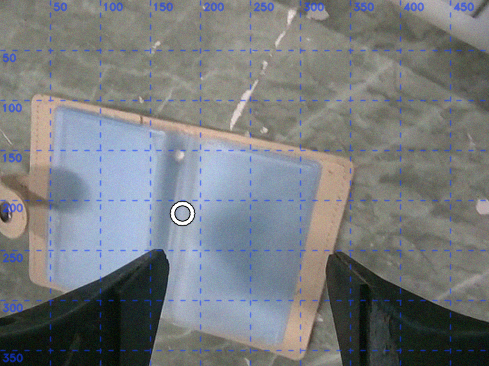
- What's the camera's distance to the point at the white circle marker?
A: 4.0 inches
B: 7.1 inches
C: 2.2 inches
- B
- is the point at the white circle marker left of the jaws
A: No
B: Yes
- B
